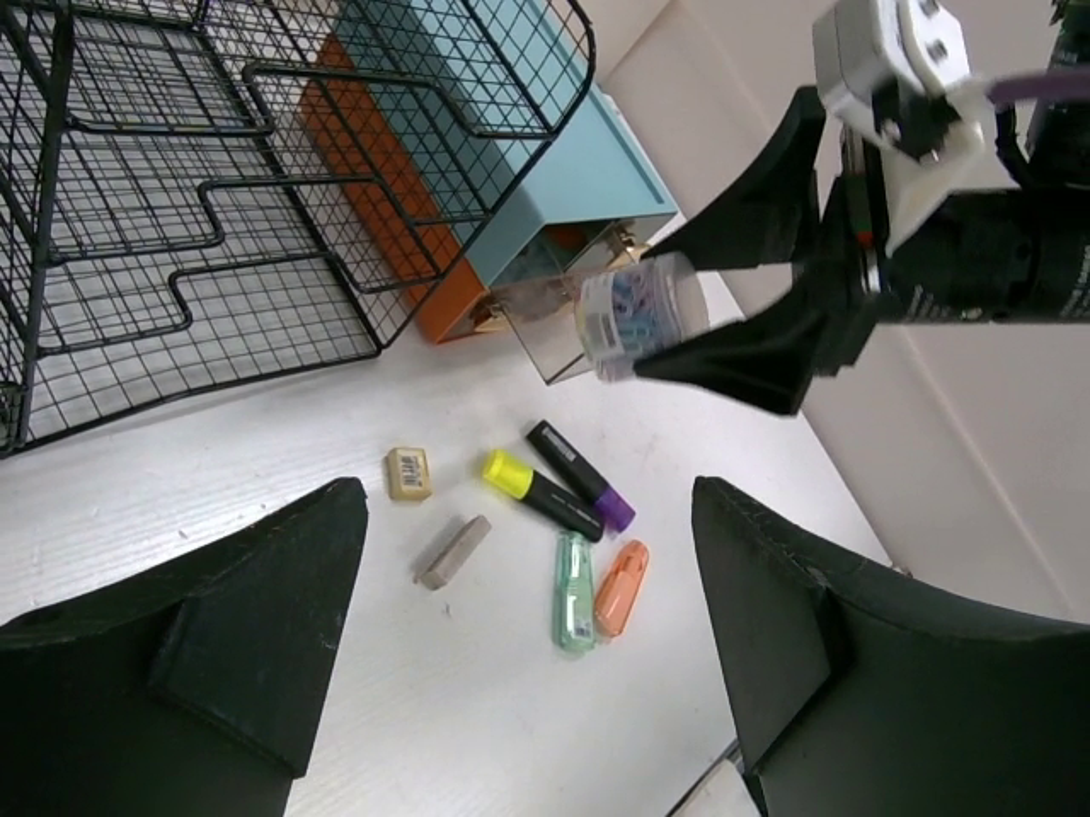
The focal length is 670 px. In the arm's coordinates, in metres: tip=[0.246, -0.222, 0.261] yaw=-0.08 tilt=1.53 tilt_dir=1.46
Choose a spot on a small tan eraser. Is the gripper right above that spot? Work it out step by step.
Small tan eraser: at (409, 474)
Spot straight below the gripper: (235, 708)
Error right in the picture ≈ 0.065 m
Error up in the picture ≈ 0.146 m
Picture right, in the arm's axes = (cos(yaw), sin(yaw)) = (cos(-0.08), sin(-0.08)) = (0.997, -0.080)
Picture up, in the arm's axes = (-sin(yaw), cos(yaw)) = (0.080, 0.997)
Move = error right × picture right + error up × picture up = 0.065 × (0.997, -0.080) + 0.146 × (0.080, 0.997) = (0.076, 0.140) m
Goal = tip + move = (0.246, -0.222) + (0.076, 0.140) = (0.322, -0.082) m
Distance to move = √(0.076² + 0.140²) = 0.159 m
Lined up (within 0.02 m)? 0.159 ≥ 0.02, so no
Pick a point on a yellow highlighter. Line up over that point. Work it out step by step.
Yellow highlighter: at (537, 494)
Spot straight below the gripper: (235, 708)
Error right in the picture ≈ 0.162 m
Error up in the picture ≈ 0.161 m
Picture right, in the arm's axes = (cos(yaw), sin(yaw)) = (cos(-0.08), sin(-0.08)) = (0.997, -0.080)
Picture up, in the arm's axes = (-sin(yaw), cos(yaw)) = (0.080, 0.997)
Move = error right × picture right + error up × picture up = 0.162 × (0.997, -0.080) + 0.161 × (0.080, 0.997) = (0.174, 0.148) m
Goal = tip + move = (0.246, -0.222) + (0.174, 0.148) = (0.420, -0.074) m
Distance to move = √(0.174² + 0.148²) = 0.228 m
Lined up to begin with (within 0.02 m)? 0.228 ≥ 0.02, so no
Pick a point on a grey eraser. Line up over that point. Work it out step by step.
Grey eraser: at (453, 552)
Spot straight below the gripper: (235, 708)
Error right in the picture ≈ 0.100 m
Error up in the picture ≈ 0.101 m
Picture right, in the arm's axes = (cos(yaw), sin(yaw)) = (cos(-0.08), sin(-0.08)) = (0.997, -0.080)
Picture up, in the arm's axes = (-sin(yaw), cos(yaw)) = (0.080, 0.997)
Move = error right × picture right + error up × picture up = 0.100 × (0.997, -0.080) + 0.101 × (0.080, 0.997) = (0.108, 0.093) m
Goal = tip + move = (0.246, -0.222) + (0.108, 0.093) = (0.354, -0.129) m
Distance to move = √(0.108² + 0.093²) = 0.143 m
Lined up to begin with (within 0.02 m)? 0.143 ≥ 0.02, so no
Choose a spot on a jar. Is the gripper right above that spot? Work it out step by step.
Jar: at (639, 315)
Spot straight below the gripper: (235, 708)
Error right in the picture ≈ 0.102 m
Error up in the picture ≈ 0.161 m
Picture right, in the arm's axes = (cos(yaw), sin(yaw)) = (cos(-0.08), sin(-0.08)) = (0.997, -0.080)
Picture up, in the arm's axes = (-sin(yaw), cos(yaw)) = (0.080, 0.997)
Move = error right × picture right + error up × picture up = 0.102 × (0.997, -0.080) + 0.161 × (0.080, 0.997) = (0.115, 0.152) m
Goal = tip + move = (0.246, -0.222) + (0.115, 0.152) = (0.361, -0.070) m
Distance to move = √(0.115² + 0.152²) = 0.191 m
Lined up (within 0.02 m)? 0.191 ≥ 0.02, so no
